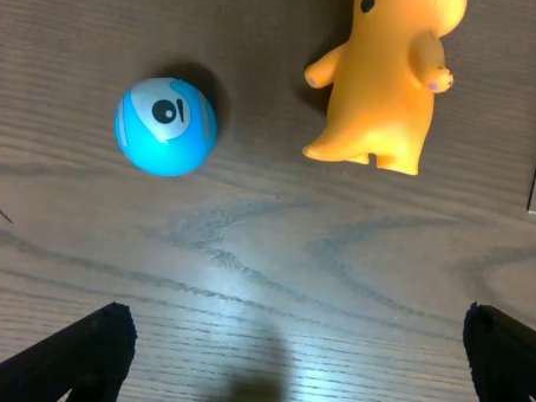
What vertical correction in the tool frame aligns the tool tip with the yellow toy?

Up 35 mm

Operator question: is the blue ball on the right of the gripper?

No

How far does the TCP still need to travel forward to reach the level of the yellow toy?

Around 144 mm

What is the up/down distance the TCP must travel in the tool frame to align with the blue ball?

Up 12 mm

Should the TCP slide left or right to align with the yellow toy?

Right

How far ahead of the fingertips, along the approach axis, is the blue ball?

Around 130 mm

